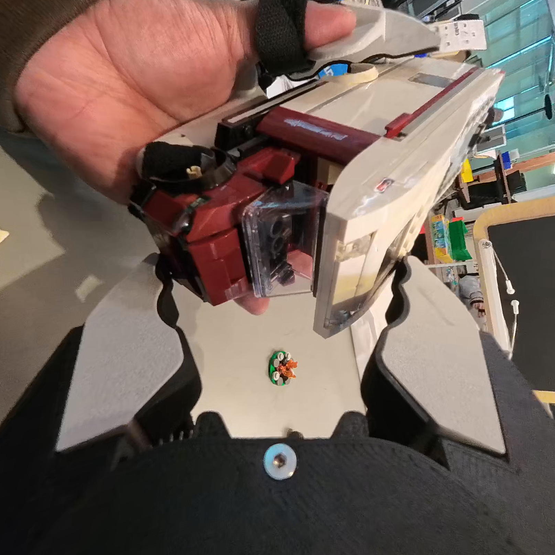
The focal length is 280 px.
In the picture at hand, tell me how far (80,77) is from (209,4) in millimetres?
62

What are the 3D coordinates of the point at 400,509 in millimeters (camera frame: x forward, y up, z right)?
(45, -37, 20)

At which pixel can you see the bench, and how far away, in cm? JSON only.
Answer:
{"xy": [259, 400], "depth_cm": 25.4}

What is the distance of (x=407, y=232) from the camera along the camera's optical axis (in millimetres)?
107

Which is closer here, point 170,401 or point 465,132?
point 170,401

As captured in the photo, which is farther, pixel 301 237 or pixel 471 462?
pixel 301 237

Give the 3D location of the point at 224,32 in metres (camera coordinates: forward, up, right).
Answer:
(0.119, 0.108, -0.023)

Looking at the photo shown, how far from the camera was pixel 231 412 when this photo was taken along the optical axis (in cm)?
23.0

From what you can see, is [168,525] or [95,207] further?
[95,207]

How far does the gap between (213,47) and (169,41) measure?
18 millimetres

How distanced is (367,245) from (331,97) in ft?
0.269

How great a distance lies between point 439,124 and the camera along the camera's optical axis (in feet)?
0.337

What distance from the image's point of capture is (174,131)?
0.407ft

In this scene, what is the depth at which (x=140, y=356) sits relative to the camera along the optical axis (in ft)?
0.250

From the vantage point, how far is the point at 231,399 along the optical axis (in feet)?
0.758

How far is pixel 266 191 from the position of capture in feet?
0.312

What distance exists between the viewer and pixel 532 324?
45.3cm

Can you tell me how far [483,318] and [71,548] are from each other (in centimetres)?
247.5
